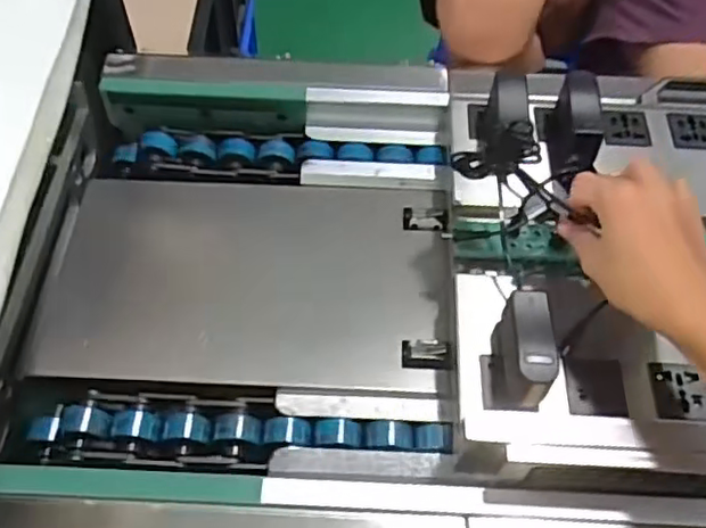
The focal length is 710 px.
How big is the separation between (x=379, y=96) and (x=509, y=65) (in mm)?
172

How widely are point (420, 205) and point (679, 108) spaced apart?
0.25 meters

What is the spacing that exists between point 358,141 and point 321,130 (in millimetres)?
36

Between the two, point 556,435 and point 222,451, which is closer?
point 556,435

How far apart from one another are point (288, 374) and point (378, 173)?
21.1 centimetres

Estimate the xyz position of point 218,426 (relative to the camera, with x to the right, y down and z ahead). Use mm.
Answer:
(-101, 121, 532)

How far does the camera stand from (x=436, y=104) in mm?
662

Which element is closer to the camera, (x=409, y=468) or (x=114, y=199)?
(x=409, y=468)

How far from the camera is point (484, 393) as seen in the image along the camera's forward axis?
1.606 ft

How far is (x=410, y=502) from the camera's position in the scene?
1.572ft

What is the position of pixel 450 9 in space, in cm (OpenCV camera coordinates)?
(10.1, -26.5, 74.3)

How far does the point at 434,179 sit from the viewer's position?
25.52 inches

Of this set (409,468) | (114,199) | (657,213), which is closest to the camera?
(657,213)

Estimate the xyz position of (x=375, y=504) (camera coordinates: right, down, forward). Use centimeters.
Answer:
(1.5, 16.2, 47.9)

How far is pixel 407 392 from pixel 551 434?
116 millimetres

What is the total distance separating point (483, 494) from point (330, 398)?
0.437 feet

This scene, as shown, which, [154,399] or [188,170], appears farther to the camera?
[188,170]

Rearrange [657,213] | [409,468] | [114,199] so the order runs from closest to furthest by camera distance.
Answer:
[657,213]
[409,468]
[114,199]

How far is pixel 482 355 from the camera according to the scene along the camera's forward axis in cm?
50.1

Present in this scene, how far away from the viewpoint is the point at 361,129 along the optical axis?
67.2cm

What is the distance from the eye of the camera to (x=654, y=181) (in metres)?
0.47

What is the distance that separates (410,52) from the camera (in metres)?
1.10

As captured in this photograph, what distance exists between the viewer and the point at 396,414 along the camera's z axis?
0.54 m
